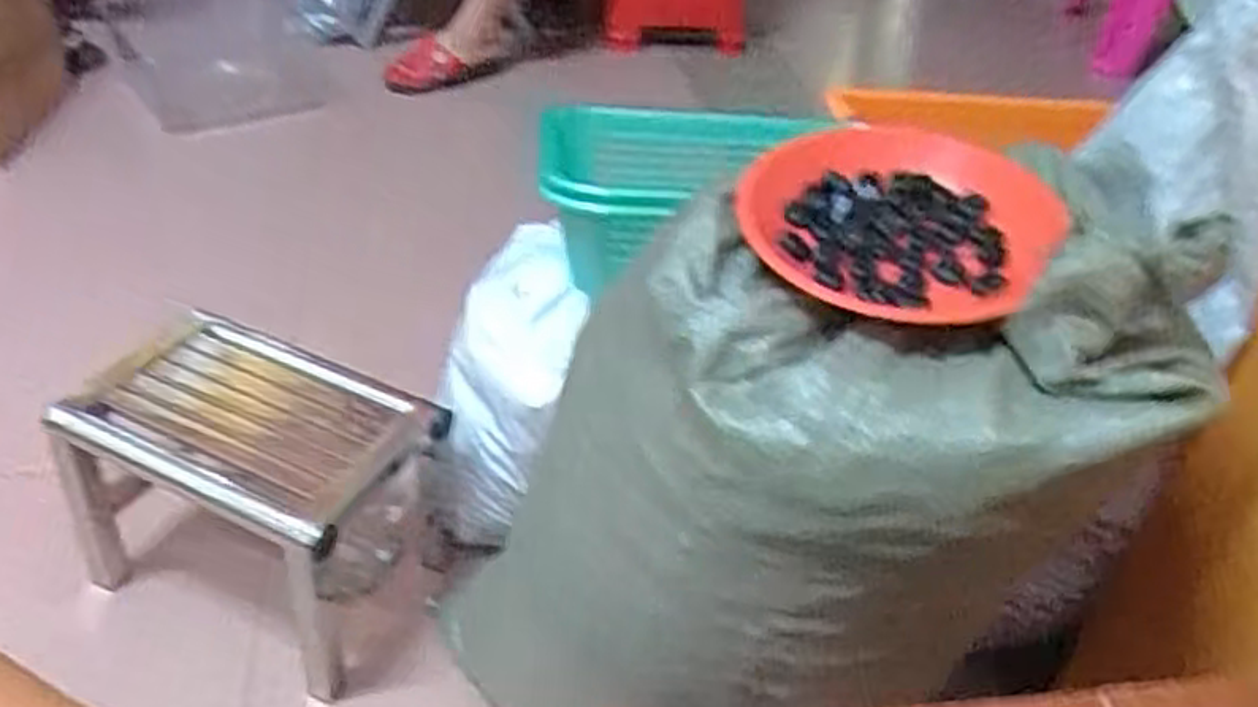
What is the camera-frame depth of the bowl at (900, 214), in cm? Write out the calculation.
Edges: (740, 174), (1044, 269)
Physical size across the view ≈ 18.8 cm
Apparent size = √((1044 - 740)² + (269 - 174)²) = 318 px
Focal length ≈ 1050 px
Depth = focal length × physical size / apparent size = 1050 × 18.8 / 318 = 62.1 cm
